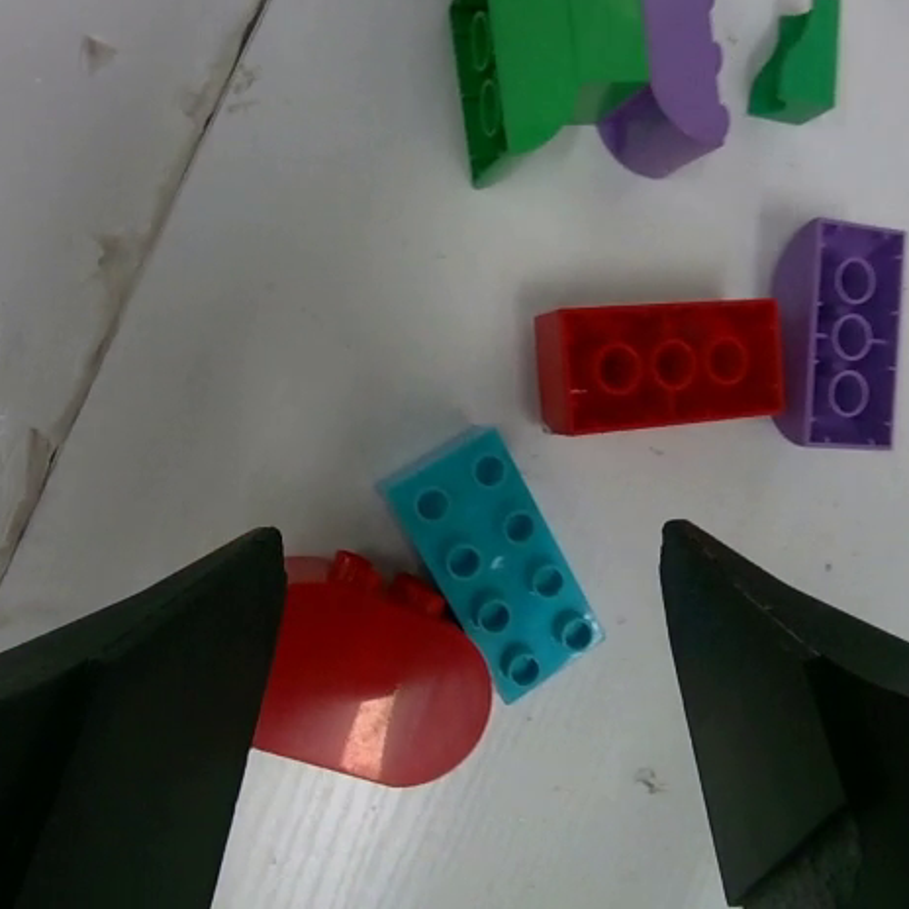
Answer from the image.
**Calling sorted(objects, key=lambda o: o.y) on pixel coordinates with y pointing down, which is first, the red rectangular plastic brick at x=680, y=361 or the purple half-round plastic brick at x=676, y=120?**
the purple half-round plastic brick

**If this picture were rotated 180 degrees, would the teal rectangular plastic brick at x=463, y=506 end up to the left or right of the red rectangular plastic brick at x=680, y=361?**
right

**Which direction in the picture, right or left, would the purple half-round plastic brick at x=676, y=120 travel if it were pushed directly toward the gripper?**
left

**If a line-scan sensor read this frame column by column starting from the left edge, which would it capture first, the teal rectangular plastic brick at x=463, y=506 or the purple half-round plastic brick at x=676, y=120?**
the teal rectangular plastic brick

